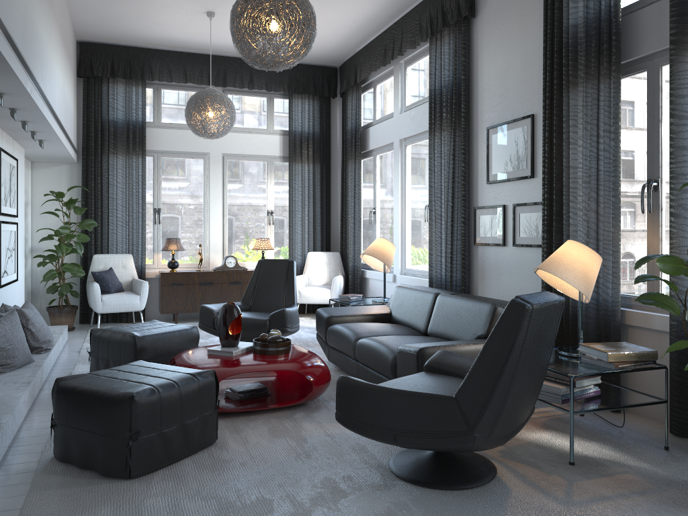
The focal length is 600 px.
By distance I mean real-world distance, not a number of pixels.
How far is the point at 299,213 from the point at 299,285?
1054mm

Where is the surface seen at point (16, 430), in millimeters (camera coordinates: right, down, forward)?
(-1712, 1026, 3112)

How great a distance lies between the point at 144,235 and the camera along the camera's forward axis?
7153 millimetres

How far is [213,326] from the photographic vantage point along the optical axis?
5.03m

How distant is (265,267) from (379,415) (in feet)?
11.0

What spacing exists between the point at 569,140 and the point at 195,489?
3016mm

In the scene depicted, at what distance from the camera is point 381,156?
279 inches

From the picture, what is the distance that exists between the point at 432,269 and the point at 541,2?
96.9 inches

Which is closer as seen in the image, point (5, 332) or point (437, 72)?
point (5, 332)

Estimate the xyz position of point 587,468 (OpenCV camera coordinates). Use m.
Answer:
(1.09, 1.05, 2.66)

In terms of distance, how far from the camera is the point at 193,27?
6.50 m

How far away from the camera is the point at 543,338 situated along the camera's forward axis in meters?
2.34

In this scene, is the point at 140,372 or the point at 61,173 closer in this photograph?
the point at 140,372

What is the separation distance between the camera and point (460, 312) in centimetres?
397

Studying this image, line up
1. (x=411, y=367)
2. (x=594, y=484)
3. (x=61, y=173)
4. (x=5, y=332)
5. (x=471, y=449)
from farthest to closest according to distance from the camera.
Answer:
(x=61, y=173) → (x=5, y=332) → (x=411, y=367) → (x=594, y=484) → (x=471, y=449)

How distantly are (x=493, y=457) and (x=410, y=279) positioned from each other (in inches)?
134

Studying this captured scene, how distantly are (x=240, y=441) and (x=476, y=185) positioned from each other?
302cm

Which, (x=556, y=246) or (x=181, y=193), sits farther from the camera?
(x=181, y=193)

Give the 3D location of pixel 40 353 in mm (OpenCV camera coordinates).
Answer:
(-2281, 900, 4477)

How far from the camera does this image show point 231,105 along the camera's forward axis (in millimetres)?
6008

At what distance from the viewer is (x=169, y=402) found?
2694mm

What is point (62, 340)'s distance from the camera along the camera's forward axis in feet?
17.6

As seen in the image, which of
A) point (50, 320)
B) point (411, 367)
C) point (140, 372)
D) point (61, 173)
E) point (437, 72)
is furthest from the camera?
point (61, 173)
